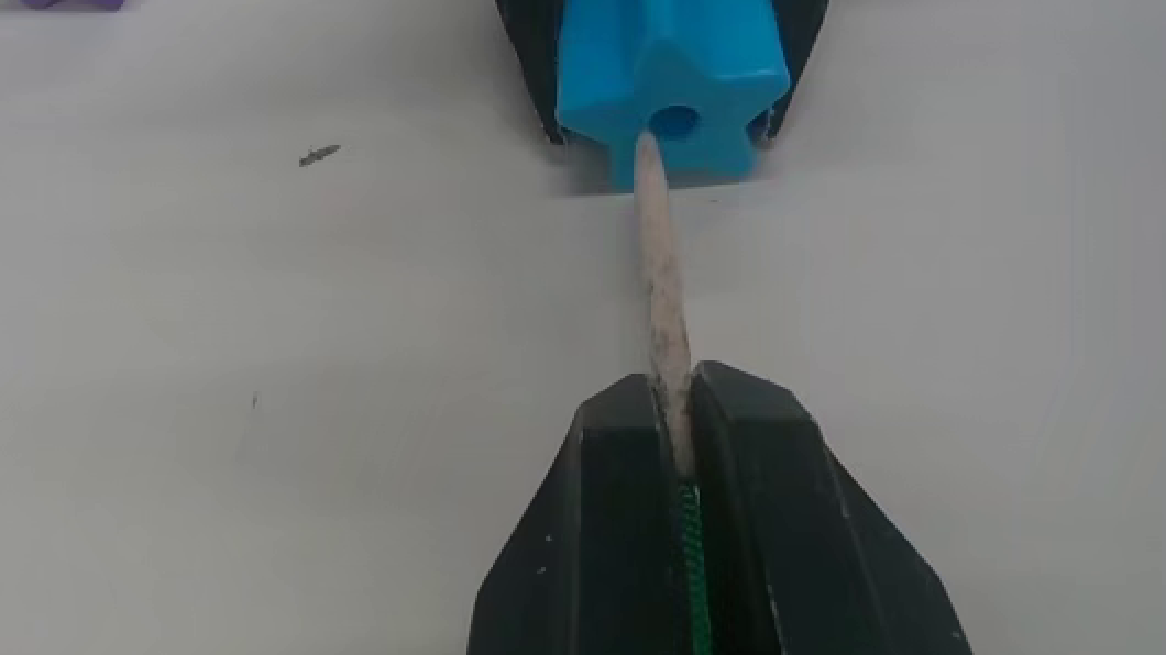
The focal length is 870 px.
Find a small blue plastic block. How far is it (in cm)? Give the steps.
Location: (669, 34)
Opposite edges: (559, 56), (778, 30)
Span in the image = √((778 − 559)² + (56 − 30)²) = 221 px
Physical span ≈ 3.1 cm
Distance from the camera = focal length × physical span / span in the image = 870 × 3.1 / 221 = 12.2 cm
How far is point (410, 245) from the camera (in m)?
0.137
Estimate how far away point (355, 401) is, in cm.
12.5
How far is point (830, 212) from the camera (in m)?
0.132
